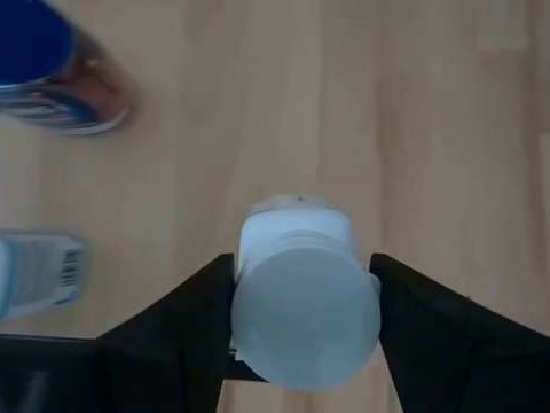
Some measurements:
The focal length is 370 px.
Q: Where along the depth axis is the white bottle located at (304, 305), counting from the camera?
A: I'd say 8.9 cm.
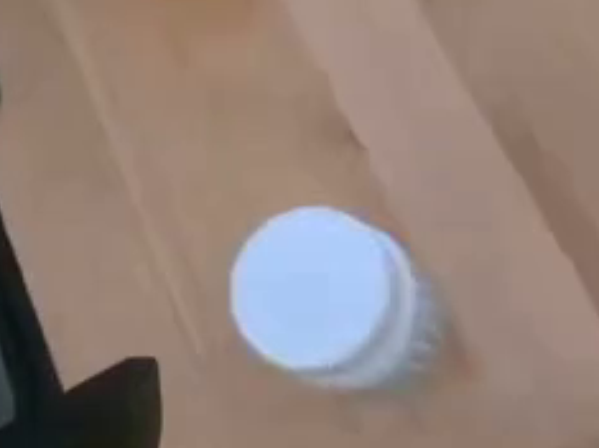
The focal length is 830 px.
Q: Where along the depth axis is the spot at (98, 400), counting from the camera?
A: I'd say 8.9 cm.
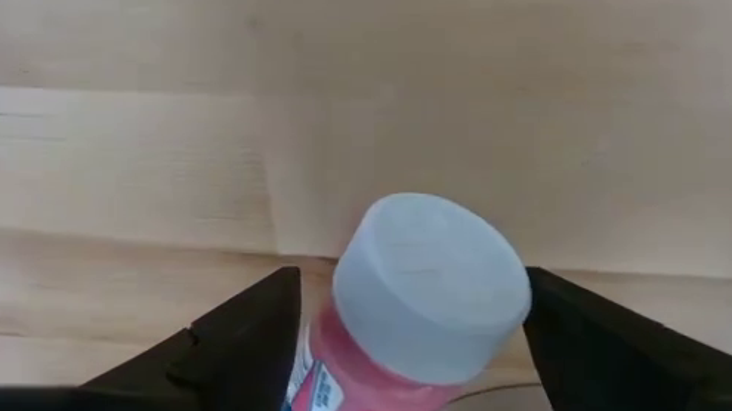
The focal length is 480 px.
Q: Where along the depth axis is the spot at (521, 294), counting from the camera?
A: I'd say 9.8 cm.
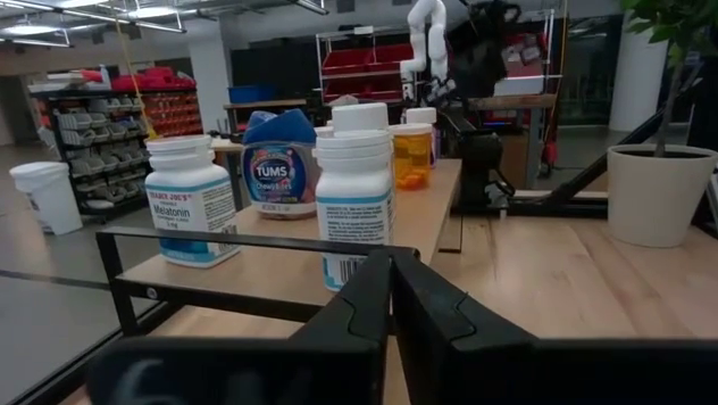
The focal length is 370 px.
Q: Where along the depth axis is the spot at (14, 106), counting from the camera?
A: I'd say 459.0 cm.
